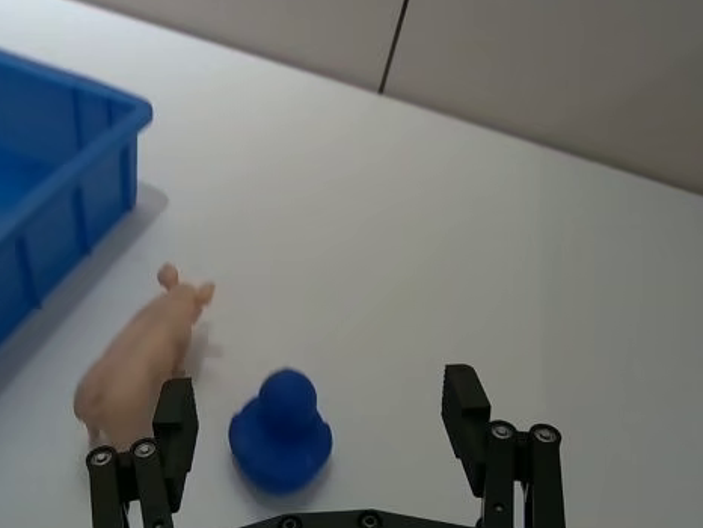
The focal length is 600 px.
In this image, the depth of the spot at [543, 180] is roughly 53 centimetres.
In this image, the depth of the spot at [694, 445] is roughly 35 centimetres.
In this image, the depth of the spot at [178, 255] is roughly 36 centimetres.
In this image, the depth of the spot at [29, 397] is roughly 27 centimetres.
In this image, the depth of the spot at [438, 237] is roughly 43 centimetres.
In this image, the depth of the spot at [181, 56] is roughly 54 centimetres.
